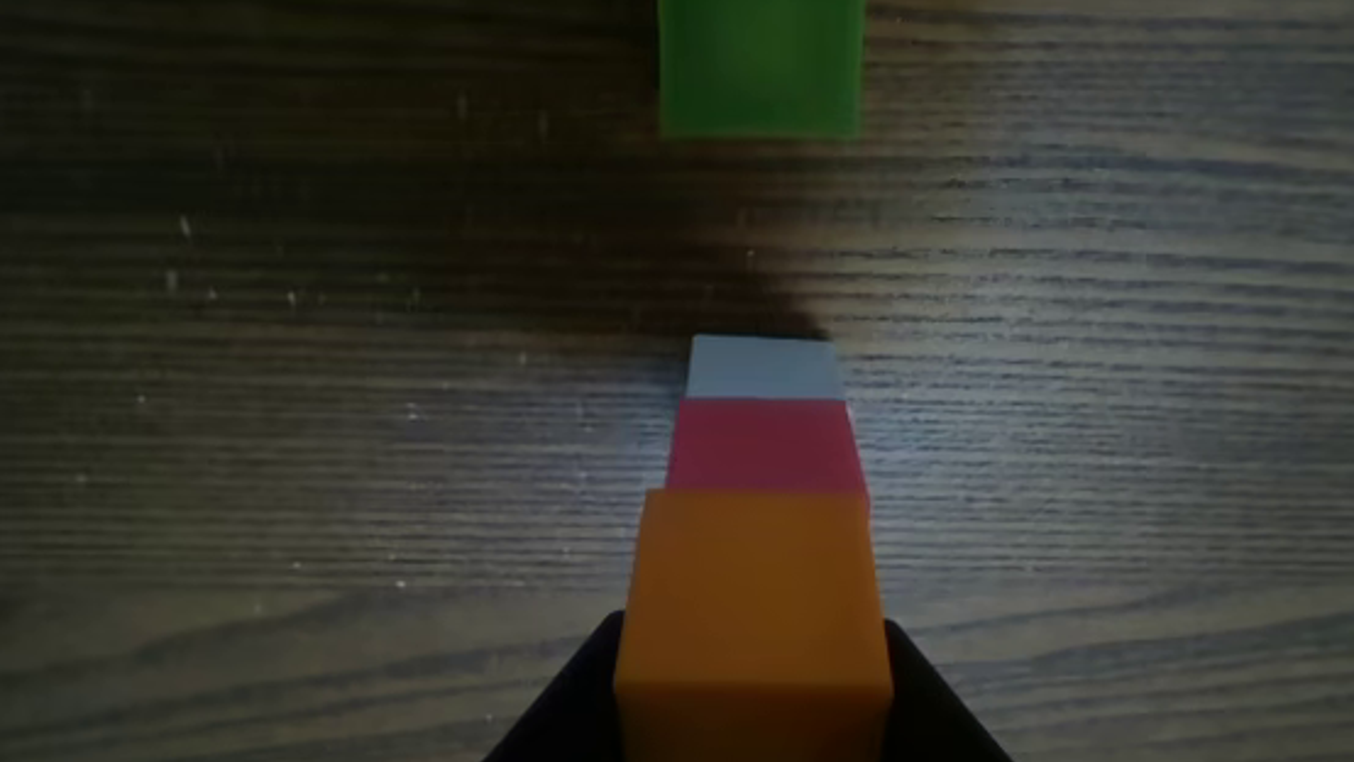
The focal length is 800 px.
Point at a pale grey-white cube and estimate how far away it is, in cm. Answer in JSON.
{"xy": [763, 365], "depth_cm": 13.4}
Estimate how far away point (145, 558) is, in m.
0.161
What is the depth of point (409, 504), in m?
0.157
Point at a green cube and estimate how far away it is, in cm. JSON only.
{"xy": [758, 30], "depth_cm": 10.2}
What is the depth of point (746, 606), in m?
0.082
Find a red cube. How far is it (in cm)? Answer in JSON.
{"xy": [763, 445], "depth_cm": 11.2}
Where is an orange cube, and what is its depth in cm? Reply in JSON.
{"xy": [751, 628], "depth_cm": 8.0}
